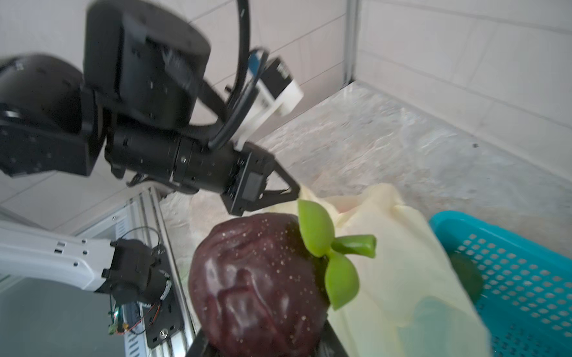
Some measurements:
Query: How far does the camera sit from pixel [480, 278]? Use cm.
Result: It's 31.8 cm away.
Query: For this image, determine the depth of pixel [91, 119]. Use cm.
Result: About 15.5 cm.
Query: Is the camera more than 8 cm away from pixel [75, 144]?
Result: Yep.
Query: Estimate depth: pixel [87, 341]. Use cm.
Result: That's 39.9 cm.
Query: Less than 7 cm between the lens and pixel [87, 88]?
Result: Nope.
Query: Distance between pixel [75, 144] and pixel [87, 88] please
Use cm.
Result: Close to 3.9 cm.
